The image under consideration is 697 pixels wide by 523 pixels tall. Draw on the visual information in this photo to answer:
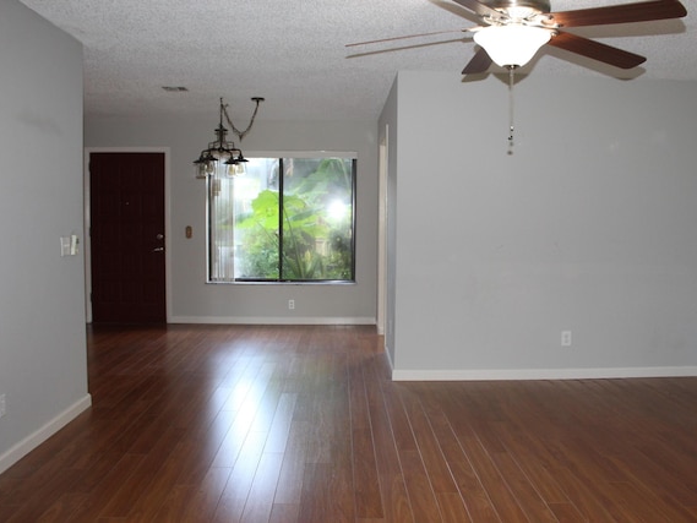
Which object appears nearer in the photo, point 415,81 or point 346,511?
point 346,511

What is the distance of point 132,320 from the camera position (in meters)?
6.86

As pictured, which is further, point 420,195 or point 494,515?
point 420,195

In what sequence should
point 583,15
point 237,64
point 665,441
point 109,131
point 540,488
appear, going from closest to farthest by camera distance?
point 583,15, point 540,488, point 665,441, point 237,64, point 109,131

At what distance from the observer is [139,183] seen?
6779 mm

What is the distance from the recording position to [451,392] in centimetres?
413

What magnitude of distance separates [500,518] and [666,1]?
212 centimetres

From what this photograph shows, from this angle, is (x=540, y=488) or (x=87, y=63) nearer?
(x=540, y=488)

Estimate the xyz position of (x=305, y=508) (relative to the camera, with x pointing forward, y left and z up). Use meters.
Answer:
(2.46, 0.19, -1.09)

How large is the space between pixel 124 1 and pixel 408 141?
7.10 ft

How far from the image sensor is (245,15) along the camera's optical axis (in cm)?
314

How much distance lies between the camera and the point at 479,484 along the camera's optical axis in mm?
2683

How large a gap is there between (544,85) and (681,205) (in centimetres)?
151

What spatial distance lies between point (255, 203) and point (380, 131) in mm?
1846

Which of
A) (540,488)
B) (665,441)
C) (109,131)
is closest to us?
(540,488)

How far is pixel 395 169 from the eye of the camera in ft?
15.0

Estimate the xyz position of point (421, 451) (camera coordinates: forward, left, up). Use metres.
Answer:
(3.07, -0.41, -1.05)

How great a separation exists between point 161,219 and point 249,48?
3.56 metres

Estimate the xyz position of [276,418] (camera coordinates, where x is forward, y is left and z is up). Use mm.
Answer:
(3590, 462, -1005)

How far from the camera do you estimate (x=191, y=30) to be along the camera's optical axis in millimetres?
3412

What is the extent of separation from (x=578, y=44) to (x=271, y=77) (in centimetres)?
270

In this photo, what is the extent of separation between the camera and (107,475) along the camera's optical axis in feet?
9.14

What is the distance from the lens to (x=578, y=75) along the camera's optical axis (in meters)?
4.34
